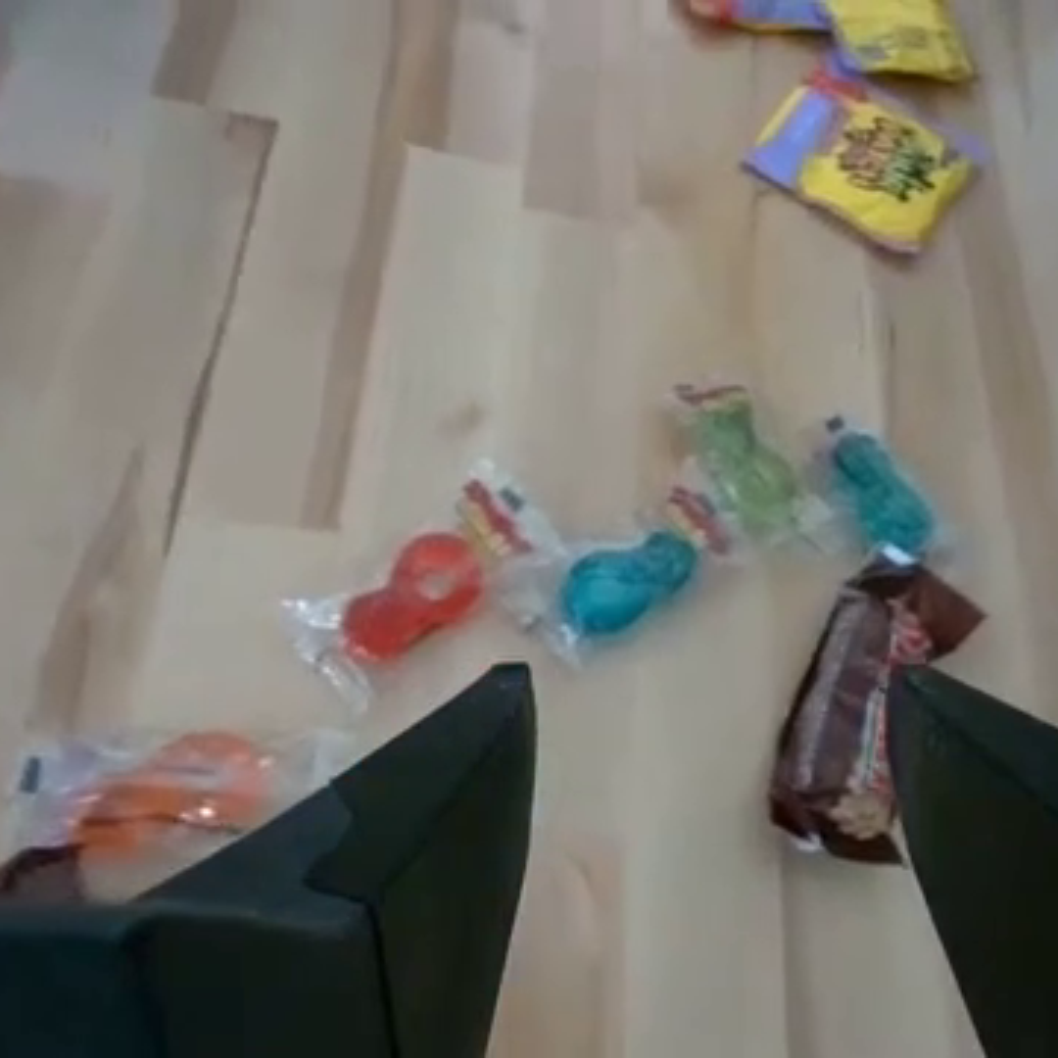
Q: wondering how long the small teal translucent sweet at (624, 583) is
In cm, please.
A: 4.1 cm
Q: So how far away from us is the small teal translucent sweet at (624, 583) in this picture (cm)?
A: 27.7 cm
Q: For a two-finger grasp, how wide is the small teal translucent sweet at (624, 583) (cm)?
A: 2.1 cm
